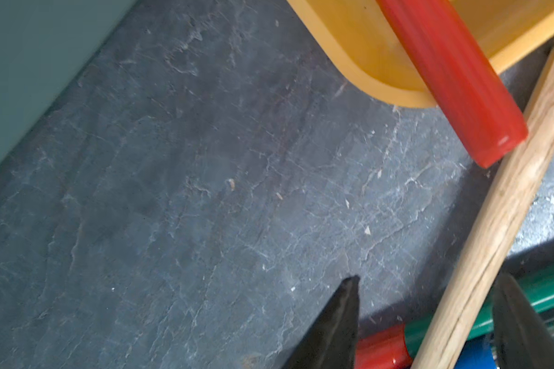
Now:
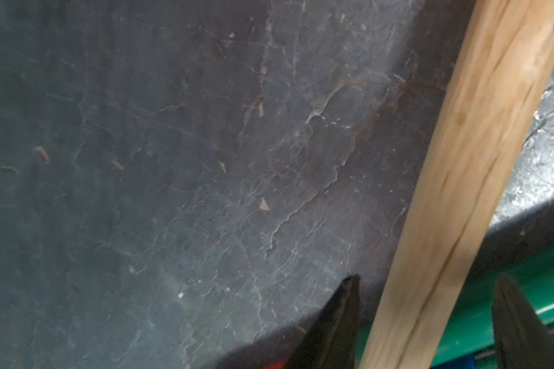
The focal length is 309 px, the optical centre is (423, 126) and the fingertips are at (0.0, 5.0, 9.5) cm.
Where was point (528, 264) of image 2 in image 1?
[524, 279]
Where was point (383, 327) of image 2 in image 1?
[440, 315]
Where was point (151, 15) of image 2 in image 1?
[329, 116]
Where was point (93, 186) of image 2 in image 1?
[258, 207]
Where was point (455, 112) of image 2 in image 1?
[499, 190]
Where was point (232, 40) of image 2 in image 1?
[372, 134]
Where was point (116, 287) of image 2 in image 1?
[247, 279]
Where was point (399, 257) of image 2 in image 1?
[456, 270]
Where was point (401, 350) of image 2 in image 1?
[451, 329]
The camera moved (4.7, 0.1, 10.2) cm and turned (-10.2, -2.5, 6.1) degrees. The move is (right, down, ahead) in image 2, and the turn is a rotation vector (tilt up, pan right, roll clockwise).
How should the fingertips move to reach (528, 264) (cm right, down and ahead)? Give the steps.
Match in image 1: (524, 279)
Lens distortion: small, but non-square pixels can throw off triangulation
Depth: about 12.0 cm
Right of the camera: about 4.1 cm
Down from the camera: about 5.0 cm
From the fingertips = (right, down, depth) - fingertips = (4.1, 5.0, 12.0) - (0.0, 5.0, 9.5) = (4.1, 0.0, 2.5) cm
Between the fingers? no
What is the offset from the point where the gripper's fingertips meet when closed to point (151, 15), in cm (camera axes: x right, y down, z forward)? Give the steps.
Match in image 1: (329, 116)
Lens distortion: small
Without the rotation = (329, 116) rotated by (10.2, 2.5, -6.1) degrees = (338, 70)
Disparity in x = 338 - 151 = 187 px
Pixels from centre = 338 - 423 = -85 px
Depth = (focal length * move right - pixels from centre * move ahead) / disparity = (309 * 4.7 - (-85) * 10.2) / 187 = (1452.3 - (-867)) / 187 = 2319.3 / 187 = 12.4 cm
Right of the camera: about -11.0 cm
Down from the camera: about -4.2 cm
From the fingertips = (right, down, depth) - fingertips = (-11.0, -4.2, 12.4) - (0.0, 5.0, 9.5) = (-11.0, -9.2, 2.9) cm
Between the fingers? no
